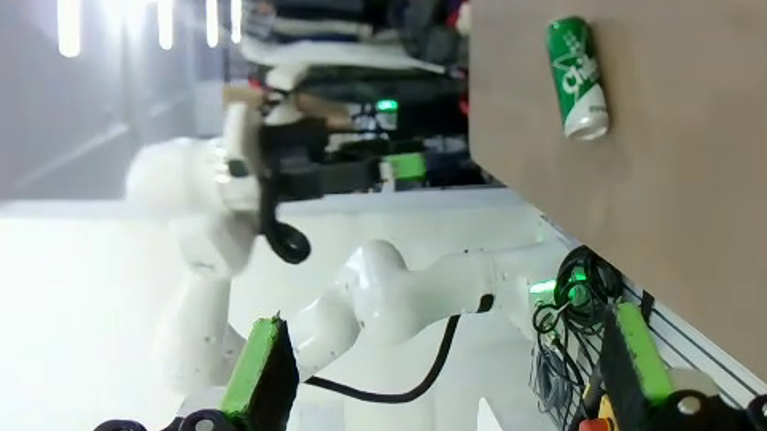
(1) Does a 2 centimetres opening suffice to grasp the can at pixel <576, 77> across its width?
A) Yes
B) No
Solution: B)
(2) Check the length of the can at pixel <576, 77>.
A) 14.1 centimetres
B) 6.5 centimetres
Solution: A)
